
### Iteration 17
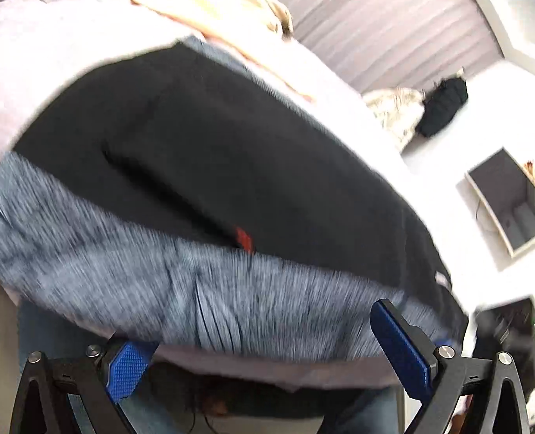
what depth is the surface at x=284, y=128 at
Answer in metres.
around 0.233 meters

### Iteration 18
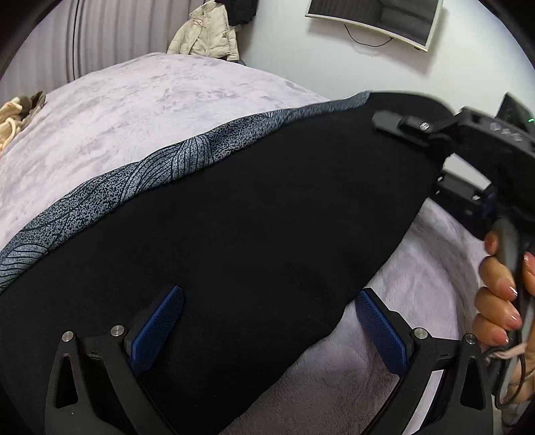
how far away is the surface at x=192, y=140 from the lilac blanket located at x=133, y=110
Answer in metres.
around 0.192 meters
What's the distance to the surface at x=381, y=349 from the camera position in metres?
around 0.071 meters
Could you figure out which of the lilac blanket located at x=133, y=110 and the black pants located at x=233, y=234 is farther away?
the lilac blanket

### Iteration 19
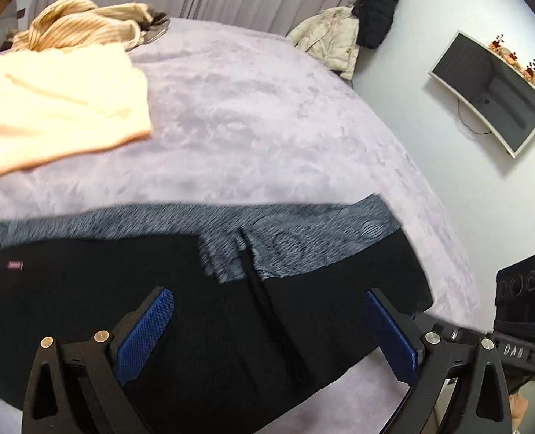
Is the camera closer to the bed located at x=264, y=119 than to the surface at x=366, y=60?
yes

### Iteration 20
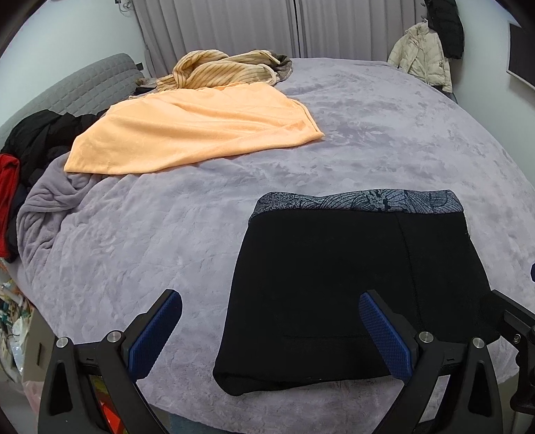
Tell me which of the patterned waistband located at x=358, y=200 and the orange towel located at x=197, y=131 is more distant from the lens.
the orange towel
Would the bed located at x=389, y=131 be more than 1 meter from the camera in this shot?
no
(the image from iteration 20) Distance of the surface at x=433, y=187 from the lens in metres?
around 0.289 meters
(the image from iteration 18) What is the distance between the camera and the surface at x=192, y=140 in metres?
around 0.144 meters
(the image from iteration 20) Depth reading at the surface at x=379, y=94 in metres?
around 0.601 meters
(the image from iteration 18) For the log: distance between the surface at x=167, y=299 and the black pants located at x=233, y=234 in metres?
around 0.051 meters
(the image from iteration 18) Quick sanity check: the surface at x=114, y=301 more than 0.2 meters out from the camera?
no
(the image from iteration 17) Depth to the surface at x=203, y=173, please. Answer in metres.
around 0.112 meters
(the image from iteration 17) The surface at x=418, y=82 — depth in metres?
around 1.660 meters
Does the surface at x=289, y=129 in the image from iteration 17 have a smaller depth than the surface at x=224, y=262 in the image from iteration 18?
no
